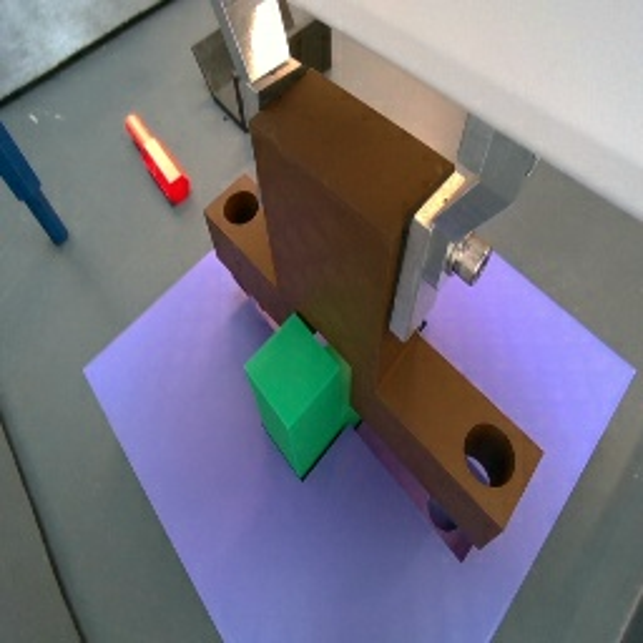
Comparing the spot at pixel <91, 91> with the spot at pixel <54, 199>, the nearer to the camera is the spot at pixel <54, 199>.
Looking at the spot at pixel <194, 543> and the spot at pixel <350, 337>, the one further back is the spot at pixel <194, 543>.
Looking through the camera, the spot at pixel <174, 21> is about 497 mm away.
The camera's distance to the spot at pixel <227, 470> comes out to 210 mm.
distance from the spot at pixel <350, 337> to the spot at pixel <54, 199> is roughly 356 mm
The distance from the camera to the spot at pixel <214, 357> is 238 mm.
